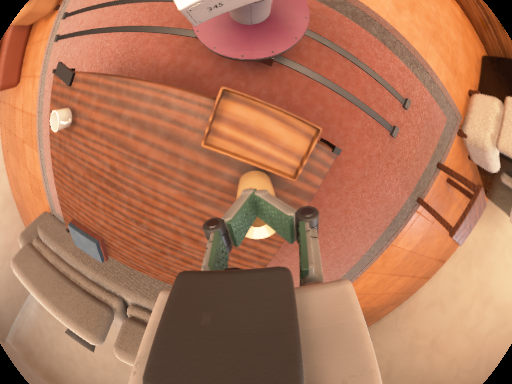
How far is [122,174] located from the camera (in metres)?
0.547

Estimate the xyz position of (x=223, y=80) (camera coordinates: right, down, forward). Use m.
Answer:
(-0.162, -0.557, 0.767)

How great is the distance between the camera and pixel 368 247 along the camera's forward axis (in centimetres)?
132.1

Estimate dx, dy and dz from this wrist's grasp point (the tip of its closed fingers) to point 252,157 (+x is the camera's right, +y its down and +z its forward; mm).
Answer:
(-13, -112, 363)

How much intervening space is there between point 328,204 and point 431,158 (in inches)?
39.56

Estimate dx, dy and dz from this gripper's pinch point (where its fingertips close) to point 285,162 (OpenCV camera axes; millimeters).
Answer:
(85, -98, 369)

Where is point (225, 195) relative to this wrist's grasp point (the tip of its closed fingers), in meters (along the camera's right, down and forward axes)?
(-0.104, 0.001, 0.429)

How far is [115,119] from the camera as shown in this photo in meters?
0.449

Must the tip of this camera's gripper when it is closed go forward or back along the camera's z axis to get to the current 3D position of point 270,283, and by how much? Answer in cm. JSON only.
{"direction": "back", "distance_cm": 12.2}

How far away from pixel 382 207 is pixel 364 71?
37.67 inches

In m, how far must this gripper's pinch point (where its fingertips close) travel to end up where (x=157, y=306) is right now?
0.119

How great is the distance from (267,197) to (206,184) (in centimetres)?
46.3

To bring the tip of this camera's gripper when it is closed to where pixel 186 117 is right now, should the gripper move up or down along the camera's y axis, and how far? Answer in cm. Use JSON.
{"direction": "up", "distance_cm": 22.7}

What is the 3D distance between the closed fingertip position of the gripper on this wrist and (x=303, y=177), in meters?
0.428

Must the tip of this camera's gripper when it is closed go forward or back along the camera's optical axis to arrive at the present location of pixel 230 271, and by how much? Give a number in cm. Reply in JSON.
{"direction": "back", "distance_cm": 11.6}

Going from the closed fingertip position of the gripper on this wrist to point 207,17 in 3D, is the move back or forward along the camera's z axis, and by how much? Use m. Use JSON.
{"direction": "forward", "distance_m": 0.090}

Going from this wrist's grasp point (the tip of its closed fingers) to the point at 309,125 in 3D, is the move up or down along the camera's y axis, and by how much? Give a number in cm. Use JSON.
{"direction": "up", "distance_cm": 20.0}

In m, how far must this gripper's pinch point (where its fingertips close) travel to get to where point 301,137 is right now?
0.394

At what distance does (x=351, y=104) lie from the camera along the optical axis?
805 millimetres

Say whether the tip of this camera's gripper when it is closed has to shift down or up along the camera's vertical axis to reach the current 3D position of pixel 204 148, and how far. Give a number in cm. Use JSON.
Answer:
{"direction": "up", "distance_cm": 14.0}
